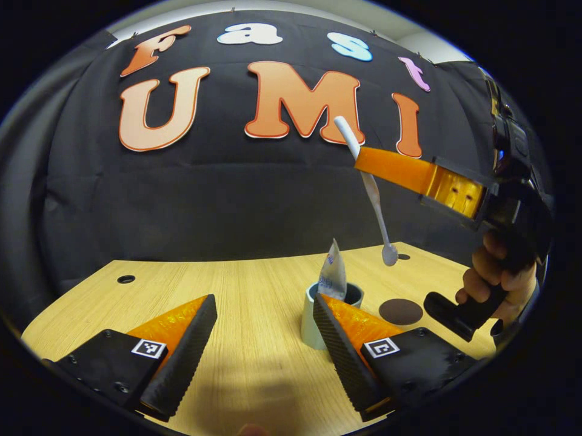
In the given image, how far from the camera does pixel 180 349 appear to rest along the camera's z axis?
0.209 ft

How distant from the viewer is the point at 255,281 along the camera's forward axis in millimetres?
502

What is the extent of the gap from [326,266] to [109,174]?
28.38 inches

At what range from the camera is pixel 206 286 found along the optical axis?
1.494 feet

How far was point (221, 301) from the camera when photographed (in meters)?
0.392

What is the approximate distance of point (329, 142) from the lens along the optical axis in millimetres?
575

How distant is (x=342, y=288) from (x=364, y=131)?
591mm

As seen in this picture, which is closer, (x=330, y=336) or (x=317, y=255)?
(x=330, y=336)

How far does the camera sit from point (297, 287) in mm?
478

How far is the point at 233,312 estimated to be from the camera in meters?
0.360

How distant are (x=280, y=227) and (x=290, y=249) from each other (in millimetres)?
98

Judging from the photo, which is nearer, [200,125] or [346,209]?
[200,125]

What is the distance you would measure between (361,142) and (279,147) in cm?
28.9

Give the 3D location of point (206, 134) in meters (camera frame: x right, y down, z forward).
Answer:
(-0.240, -0.285, 0.482)

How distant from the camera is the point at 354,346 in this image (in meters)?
0.078

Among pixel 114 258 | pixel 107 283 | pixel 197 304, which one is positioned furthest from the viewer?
pixel 114 258

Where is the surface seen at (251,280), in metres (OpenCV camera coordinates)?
(-0.106, 0.198, 0.509)

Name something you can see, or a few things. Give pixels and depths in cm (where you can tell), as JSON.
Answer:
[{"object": "toothpaste tube", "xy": [332, 279], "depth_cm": 27.6}, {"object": "white toothbrush", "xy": [370, 188]}, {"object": "wooden desktop", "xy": [247, 297], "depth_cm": 42.5}, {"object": "pale blue cup", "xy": [308, 323], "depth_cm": 27.0}]
